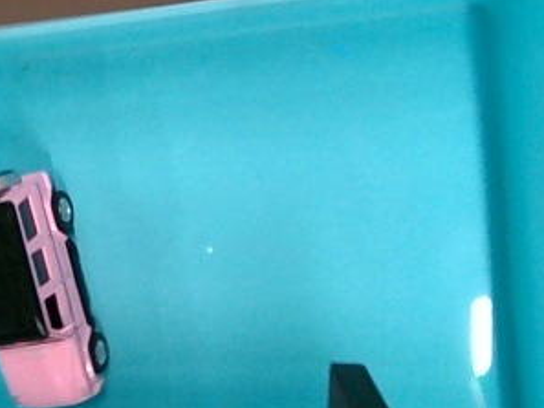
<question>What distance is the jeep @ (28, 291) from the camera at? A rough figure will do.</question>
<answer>Around 0.34 meters.</answer>
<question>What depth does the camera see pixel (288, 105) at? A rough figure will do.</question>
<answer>Around 0.35 meters.</answer>
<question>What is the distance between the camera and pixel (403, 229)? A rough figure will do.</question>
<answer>Around 0.36 meters.</answer>
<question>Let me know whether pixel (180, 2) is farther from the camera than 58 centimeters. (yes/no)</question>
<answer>No.</answer>
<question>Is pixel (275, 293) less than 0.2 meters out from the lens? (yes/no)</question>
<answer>No.</answer>
